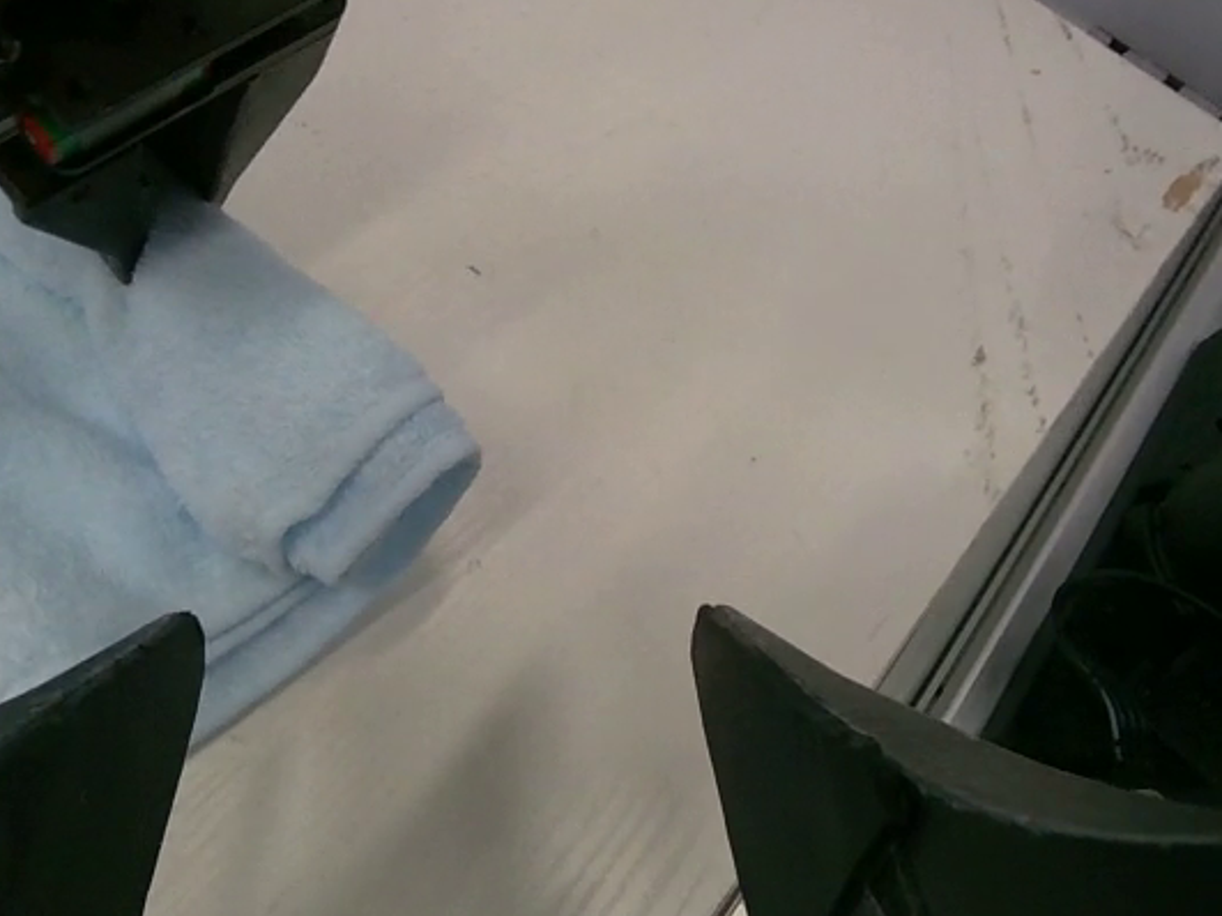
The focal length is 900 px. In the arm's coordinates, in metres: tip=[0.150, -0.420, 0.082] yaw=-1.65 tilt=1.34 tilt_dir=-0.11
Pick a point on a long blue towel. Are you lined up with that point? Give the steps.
Long blue towel: at (17, 454)
Going straight down, the gripper lands at: (423, 730)
Error right in the picture ≈ -0.099 m
Error up in the picture ≈ 0.056 m
Picture right, in the arm's axes = (cos(yaw), sin(yaw)) = (cos(-1.65), sin(-1.65)) = (-0.079, -0.997)
Picture up, in the arm's axes = (-sin(yaw), cos(yaw)) = (0.997, -0.079)
Move = error right × picture right + error up × picture up = -0.099 × (-0.079, -0.997) + 0.056 × (0.997, -0.079) = (0.064, 0.094) m
Goal = tip + move = (0.150, -0.420) + (0.064, 0.094) = (0.214, -0.326) m
Length of the move = √(0.064² + 0.094²) = 0.114 m
Lined up (within 0.02 m)? 0.114 ≥ 0.02, so no
